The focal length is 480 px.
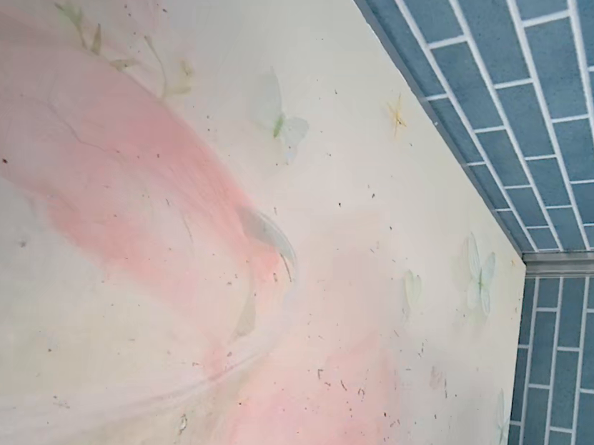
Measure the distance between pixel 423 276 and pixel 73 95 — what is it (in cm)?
31.7

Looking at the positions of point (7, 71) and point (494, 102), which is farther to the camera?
point (494, 102)

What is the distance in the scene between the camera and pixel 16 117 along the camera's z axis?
20.0 cm

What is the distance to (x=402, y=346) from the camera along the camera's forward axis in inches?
16.01

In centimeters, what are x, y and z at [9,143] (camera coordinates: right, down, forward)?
(-9.6, -2.3, 19.7)

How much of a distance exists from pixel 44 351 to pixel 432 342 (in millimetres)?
348

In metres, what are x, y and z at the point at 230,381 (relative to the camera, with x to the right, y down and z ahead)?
(-0.035, 0.081, 0.260)

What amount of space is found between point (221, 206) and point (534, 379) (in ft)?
2.205

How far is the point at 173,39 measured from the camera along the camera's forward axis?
253 millimetres

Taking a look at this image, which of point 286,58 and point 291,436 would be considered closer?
point 291,436

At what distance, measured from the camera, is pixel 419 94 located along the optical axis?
48.3 cm

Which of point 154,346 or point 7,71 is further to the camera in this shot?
point 154,346

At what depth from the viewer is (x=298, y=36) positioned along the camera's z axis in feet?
1.051

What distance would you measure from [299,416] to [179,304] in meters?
0.112

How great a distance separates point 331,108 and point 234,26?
85 mm

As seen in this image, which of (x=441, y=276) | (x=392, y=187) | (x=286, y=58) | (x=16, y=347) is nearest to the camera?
(x=16, y=347)

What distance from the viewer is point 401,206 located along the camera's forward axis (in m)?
0.413

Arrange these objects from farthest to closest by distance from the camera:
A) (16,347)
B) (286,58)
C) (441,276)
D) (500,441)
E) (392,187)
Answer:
(500,441) > (441,276) > (392,187) > (286,58) > (16,347)

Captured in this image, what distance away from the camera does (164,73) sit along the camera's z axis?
24.8 cm

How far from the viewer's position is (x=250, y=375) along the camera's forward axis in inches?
10.63

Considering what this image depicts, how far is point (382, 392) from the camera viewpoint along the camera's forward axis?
1.237ft

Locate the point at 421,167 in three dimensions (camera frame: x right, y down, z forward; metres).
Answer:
(0.116, -0.045, 0.446)

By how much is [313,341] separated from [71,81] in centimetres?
18.2
